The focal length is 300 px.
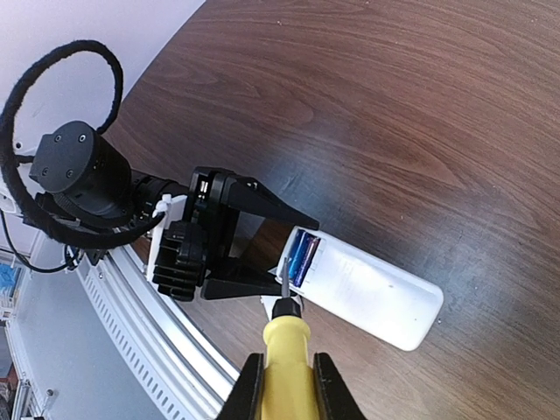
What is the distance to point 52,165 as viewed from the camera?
0.167 meters

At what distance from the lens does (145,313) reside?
339 mm

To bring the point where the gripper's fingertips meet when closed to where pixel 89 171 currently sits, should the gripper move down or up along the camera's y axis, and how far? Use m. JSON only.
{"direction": "up", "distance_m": 0.079}

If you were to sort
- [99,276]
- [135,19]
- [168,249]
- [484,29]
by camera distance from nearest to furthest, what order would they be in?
[168,249] → [484,29] → [99,276] → [135,19]

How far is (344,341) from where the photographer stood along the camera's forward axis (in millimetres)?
242

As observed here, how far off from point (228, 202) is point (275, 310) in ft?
0.350

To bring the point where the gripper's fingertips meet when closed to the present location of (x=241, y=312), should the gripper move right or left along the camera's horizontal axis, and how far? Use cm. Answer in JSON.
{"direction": "left", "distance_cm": 4.6}

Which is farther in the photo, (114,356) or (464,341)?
(114,356)

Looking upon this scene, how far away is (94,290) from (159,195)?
0.290 m

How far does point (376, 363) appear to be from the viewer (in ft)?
0.737

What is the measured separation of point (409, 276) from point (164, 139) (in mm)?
390

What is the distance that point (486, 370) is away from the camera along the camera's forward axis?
183 millimetres

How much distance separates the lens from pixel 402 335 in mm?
189

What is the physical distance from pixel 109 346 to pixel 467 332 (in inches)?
17.51

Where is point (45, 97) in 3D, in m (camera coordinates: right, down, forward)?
(-0.487, -0.225, 0.438)

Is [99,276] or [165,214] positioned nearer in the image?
[165,214]

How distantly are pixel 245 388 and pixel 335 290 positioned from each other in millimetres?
156

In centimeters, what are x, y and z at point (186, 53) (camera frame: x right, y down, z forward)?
(-18.5, -29.3, 49.1)

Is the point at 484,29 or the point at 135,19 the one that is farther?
the point at 135,19

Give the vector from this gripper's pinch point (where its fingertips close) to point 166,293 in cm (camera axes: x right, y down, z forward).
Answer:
(-6.7, -0.7, 6.0)

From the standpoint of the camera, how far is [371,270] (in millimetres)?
206

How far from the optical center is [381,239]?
10.13 inches

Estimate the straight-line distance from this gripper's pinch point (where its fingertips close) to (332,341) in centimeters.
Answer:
17.2

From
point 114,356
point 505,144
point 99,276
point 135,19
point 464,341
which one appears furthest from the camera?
point 135,19

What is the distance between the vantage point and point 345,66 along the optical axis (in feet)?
1.090

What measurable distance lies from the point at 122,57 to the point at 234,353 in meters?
0.607

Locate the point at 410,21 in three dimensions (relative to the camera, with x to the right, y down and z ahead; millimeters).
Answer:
(168, -248, 316)
